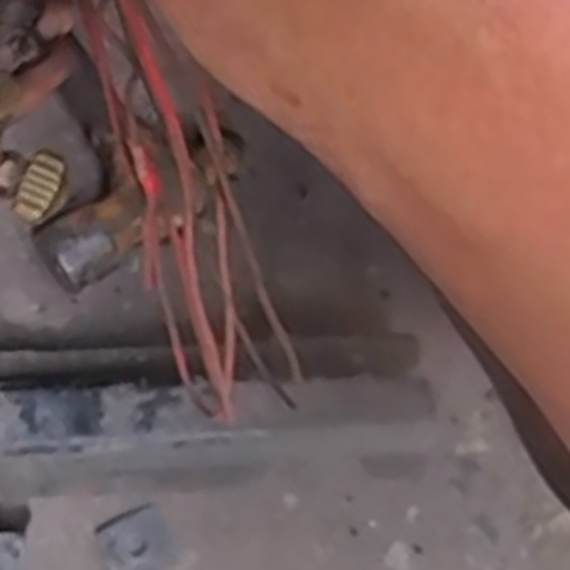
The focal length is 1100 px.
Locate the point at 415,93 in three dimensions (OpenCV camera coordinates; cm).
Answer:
(1.4, -2.0, 11.7)

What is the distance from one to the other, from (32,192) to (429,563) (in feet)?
1.062

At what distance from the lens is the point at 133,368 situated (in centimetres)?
51.9

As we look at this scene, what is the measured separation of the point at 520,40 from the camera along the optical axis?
10.8cm

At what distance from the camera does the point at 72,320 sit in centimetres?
58.0

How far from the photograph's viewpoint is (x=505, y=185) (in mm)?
119

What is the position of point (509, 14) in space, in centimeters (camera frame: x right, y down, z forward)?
(2.1, -2.6, 10.7)

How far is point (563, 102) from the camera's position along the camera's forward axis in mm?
110

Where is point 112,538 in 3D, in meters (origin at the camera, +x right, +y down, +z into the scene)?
(-0.087, 0.127, 0.551)

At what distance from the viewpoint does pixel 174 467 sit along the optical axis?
0.516m

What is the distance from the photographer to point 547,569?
57.6cm

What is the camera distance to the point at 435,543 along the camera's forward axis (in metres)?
0.577

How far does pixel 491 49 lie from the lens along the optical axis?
109 mm
